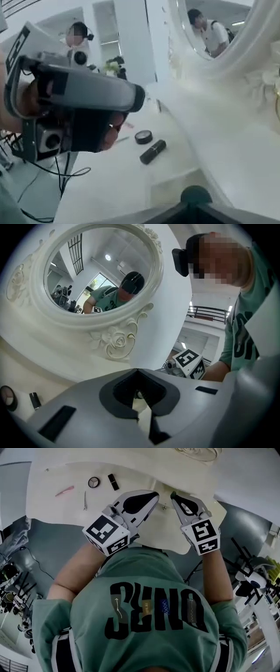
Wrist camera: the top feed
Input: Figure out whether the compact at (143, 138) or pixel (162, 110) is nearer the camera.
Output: compact at (143, 138)
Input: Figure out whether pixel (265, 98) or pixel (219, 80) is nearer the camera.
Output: pixel (265, 98)
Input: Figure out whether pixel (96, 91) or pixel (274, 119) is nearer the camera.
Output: pixel (96, 91)
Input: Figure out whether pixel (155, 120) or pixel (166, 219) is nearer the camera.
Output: pixel (166, 219)
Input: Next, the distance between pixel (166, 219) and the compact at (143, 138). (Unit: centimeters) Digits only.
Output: 31.6
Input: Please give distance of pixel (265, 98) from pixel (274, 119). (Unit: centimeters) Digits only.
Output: 3.5
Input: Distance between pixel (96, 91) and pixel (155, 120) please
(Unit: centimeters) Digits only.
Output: 41.9
